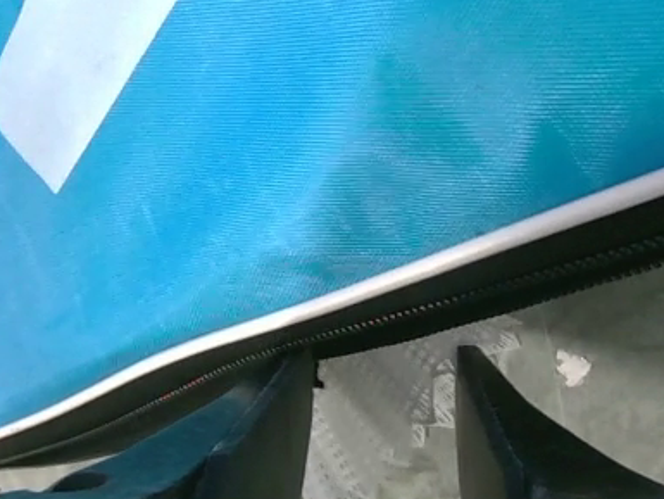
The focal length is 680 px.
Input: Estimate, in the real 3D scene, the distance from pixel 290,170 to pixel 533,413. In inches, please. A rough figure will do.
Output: 2 inches.
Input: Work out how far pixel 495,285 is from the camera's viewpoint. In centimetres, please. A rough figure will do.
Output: 9 centimetres.
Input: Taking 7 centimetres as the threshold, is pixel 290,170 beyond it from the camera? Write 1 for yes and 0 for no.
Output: 1
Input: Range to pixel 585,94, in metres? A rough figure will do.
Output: 0.08 metres.
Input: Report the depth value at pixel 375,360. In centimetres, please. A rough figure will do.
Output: 17 centimetres.
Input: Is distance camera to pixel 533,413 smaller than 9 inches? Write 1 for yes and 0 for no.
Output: 1
